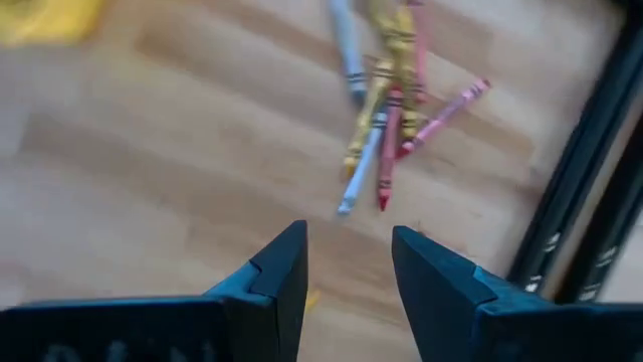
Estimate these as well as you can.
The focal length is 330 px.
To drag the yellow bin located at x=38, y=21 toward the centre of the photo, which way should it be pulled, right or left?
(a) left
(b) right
(b) right

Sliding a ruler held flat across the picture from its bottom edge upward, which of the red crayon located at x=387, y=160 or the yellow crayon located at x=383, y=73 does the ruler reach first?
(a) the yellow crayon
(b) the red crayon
(b) the red crayon

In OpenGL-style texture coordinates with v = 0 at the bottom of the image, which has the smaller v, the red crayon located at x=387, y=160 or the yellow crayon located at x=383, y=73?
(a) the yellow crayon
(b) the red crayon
(b) the red crayon

